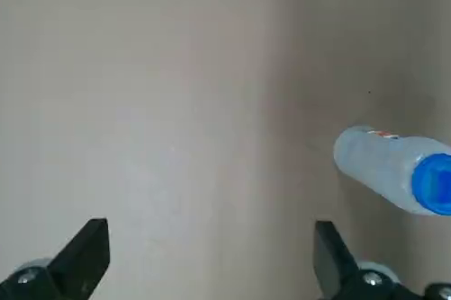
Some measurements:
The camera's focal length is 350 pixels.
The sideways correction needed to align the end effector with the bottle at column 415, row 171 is 20 cm to the right.
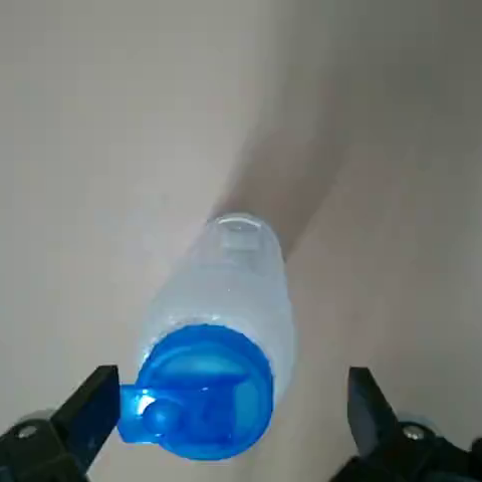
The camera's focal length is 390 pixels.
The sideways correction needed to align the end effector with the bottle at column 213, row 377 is 1 cm to the left.
